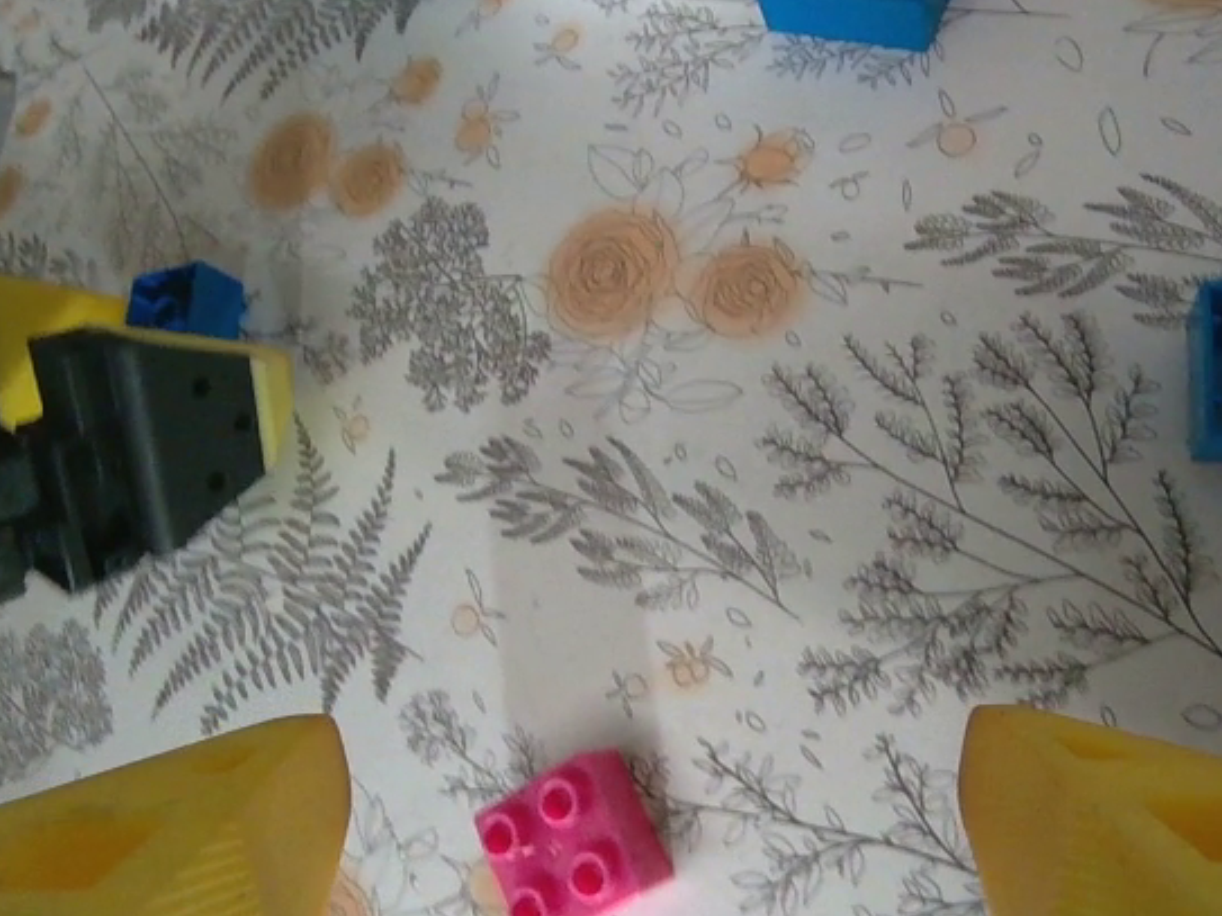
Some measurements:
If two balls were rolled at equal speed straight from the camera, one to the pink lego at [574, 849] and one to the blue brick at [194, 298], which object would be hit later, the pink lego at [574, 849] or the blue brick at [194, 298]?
The blue brick.
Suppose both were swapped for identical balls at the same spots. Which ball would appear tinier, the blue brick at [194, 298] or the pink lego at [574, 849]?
The blue brick.
